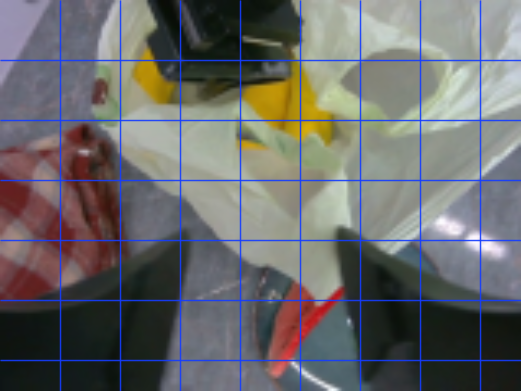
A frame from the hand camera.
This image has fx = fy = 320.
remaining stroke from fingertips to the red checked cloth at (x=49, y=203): 14.4 centimetres
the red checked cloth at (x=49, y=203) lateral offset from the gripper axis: 24.5 centimetres to the left
